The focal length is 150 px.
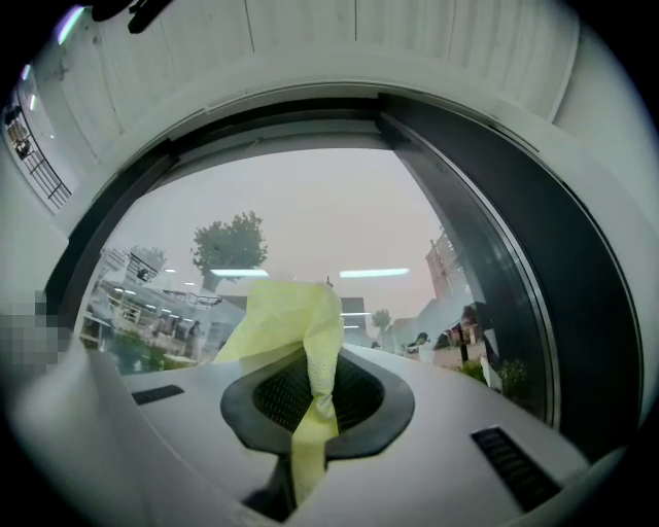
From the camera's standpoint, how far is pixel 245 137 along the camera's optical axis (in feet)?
2.730

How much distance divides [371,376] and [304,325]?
0.045m

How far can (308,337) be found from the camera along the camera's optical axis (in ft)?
0.247

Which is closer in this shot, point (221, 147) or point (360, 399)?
point (360, 399)

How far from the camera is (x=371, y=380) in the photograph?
0.070 m

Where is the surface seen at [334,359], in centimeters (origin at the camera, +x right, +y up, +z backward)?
(0.4, -5.2, -7.6)

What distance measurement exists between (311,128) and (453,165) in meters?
0.930

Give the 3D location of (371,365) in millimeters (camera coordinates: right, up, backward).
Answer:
(24, -55, -72)

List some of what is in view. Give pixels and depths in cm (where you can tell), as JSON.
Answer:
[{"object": "cloth", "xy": [291, 321], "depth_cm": 7.6}, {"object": "glass", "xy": [308, 212]}]

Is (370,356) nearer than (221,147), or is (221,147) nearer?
(370,356)

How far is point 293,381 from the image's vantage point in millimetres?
74

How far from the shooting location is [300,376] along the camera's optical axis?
0.075m

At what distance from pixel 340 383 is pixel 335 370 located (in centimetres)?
1.0

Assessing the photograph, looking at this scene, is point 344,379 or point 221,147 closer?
point 344,379

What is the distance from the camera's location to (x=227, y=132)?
0.780m

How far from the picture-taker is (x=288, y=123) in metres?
0.791

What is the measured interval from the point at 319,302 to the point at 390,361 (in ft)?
0.170

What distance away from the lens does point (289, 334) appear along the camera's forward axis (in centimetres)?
7.6
